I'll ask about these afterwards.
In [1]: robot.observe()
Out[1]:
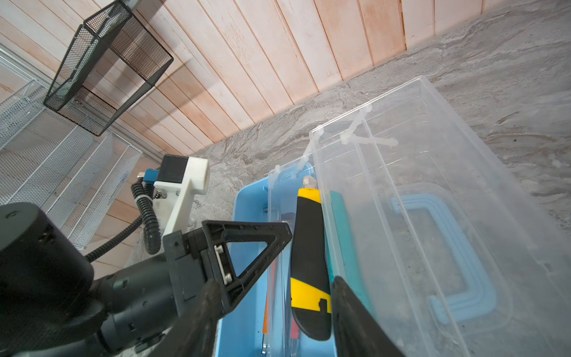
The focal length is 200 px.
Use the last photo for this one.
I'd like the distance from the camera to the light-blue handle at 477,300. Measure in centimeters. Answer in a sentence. The range from the camera to the light-blue handle at 477,300 is 19.1 centimetres.
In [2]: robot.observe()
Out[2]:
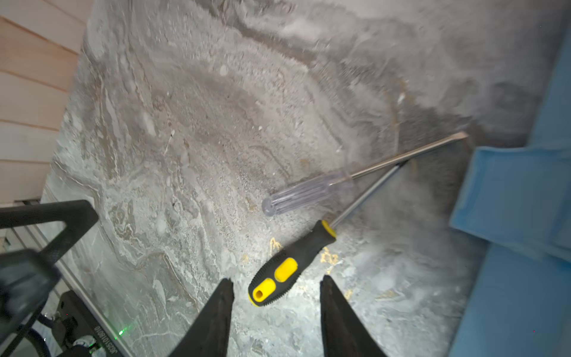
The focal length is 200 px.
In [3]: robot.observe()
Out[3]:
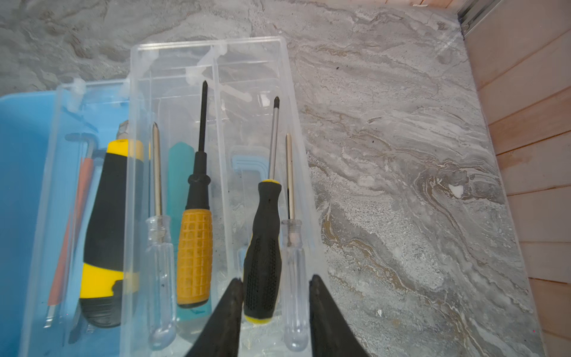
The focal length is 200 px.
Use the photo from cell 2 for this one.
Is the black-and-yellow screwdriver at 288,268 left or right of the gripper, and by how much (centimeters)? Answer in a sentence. To be in line with the black-and-yellow screwdriver at 288,268, the fingertips should slide 1.4 centimetres to the right.
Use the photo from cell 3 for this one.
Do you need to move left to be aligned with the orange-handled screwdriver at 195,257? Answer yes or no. yes
